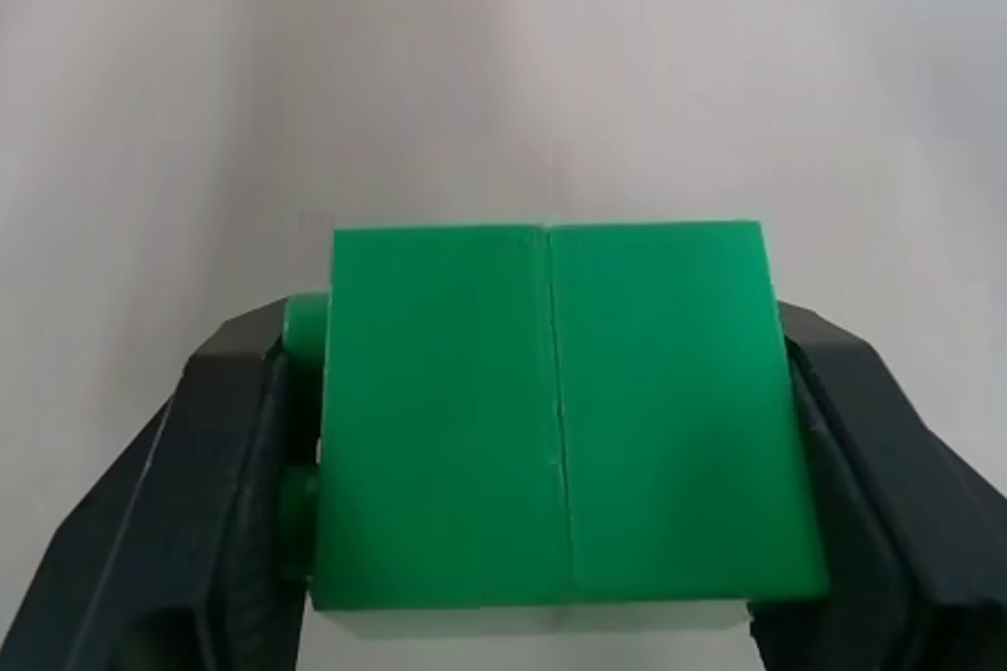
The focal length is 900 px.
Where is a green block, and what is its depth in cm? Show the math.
Pixel: (685, 451)
Opposite edges: (674, 225), (700, 597)
Apparent span = √((700 - 674)² + (597 - 225)²) = 373 px
Physical span ≈ 3.1 cm
Distance = focal length × physical span / apparent span = 900 × 3.1 / 373 = 7.5 cm
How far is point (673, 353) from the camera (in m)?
0.076
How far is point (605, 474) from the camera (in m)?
0.071
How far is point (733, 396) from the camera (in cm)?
7.4
